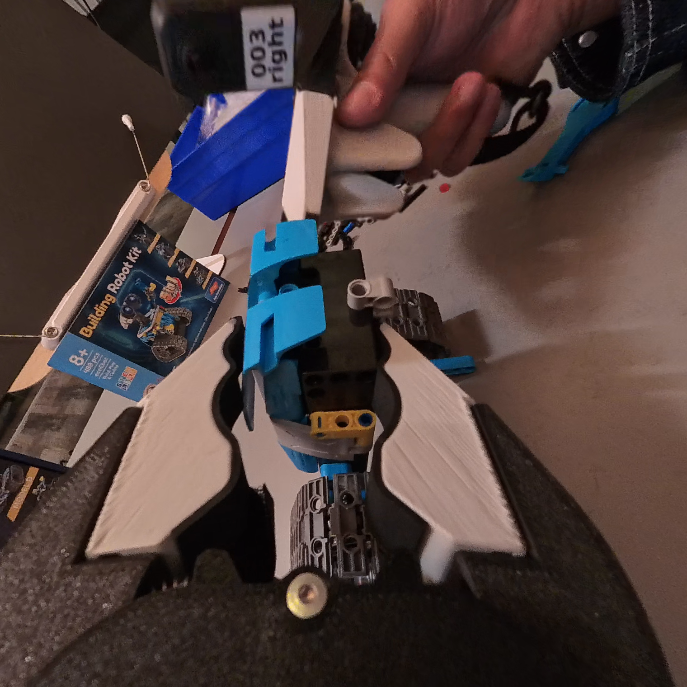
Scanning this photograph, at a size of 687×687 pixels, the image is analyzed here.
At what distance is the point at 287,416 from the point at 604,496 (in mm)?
148

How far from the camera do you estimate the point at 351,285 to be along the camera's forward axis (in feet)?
0.40

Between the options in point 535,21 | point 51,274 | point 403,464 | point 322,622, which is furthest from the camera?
point 51,274

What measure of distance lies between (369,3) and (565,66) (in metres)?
0.64

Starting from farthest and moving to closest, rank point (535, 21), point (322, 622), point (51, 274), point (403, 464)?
point (51, 274) → point (535, 21) → point (403, 464) → point (322, 622)

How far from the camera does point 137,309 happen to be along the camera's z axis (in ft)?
1.29

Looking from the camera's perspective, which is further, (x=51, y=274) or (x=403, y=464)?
(x=51, y=274)

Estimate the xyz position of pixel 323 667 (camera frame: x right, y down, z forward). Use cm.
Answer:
(-0.3, 4.0, 4.3)

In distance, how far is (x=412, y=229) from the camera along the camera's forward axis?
1.077 ft

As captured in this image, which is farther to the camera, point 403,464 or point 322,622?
point 403,464

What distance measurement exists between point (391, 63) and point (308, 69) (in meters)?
0.04

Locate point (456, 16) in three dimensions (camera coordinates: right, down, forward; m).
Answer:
(0.051, -0.150, 0.181)

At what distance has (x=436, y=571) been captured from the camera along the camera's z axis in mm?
66

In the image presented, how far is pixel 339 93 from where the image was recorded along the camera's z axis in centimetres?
17.3

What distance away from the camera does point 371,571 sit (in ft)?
0.44

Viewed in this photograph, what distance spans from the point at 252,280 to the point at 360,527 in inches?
4.14

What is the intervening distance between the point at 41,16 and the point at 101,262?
28.0 cm

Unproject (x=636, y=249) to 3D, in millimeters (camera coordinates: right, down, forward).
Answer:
(159, -50, 218)

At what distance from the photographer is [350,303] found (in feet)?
0.39

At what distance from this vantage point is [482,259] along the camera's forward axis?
270mm

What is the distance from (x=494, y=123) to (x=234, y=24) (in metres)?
0.15

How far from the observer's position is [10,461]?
0.31 metres
